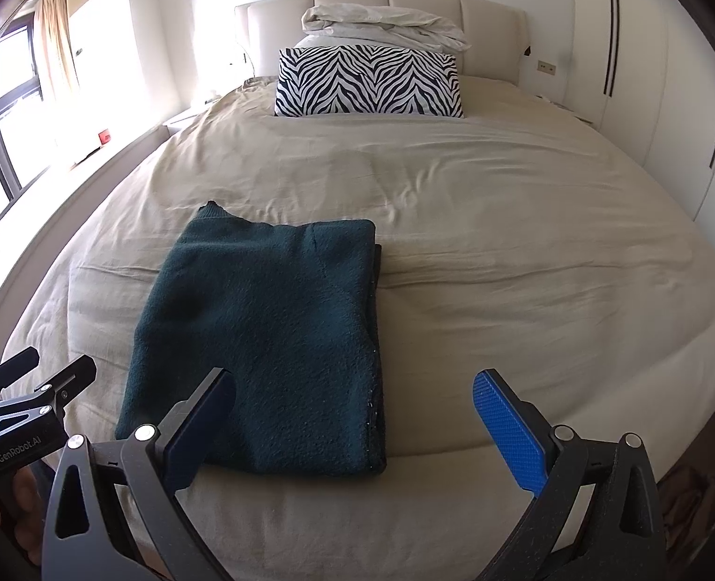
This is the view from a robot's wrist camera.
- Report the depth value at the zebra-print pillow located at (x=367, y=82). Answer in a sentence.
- Relative to the camera, the zebra-print pillow located at (x=367, y=82) sits at a depth of 73.3 cm.
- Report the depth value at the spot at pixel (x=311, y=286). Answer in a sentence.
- Relative to the camera, the spot at pixel (x=311, y=286) sits at a depth of 25.8 cm.
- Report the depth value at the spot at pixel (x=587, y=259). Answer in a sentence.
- Relative to the camera, the spot at pixel (x=587, y=259) sits at a depth of 31.7 cm.
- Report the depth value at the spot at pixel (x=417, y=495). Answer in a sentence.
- Relative to the camera, the spot at pixel (x=417, y=495) sits at a depth of 16.9 cm.
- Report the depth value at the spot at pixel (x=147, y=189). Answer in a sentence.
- Relative to the camera, the spot at pixel (x=147, y=189) sits at a depth of 49.9 cm.
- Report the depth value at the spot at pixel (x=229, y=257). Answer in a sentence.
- Relative to the camera, the spot at pixel (x=229, y=257) sits at a depth of 27.9 cm.
